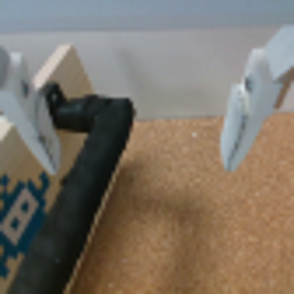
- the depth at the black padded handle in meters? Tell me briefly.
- Seen from the camera, the black padded handle lies at a depth of 0.216 m.
